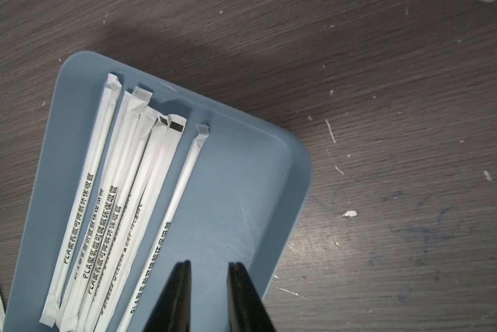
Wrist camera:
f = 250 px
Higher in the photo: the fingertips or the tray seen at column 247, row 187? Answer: the tray seen at column 247, row 187
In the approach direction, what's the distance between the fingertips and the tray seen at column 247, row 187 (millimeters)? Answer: 89
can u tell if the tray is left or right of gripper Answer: right
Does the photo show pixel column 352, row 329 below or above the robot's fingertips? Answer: below
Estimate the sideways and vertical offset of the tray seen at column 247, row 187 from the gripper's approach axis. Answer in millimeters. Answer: right: 22 / down: 33
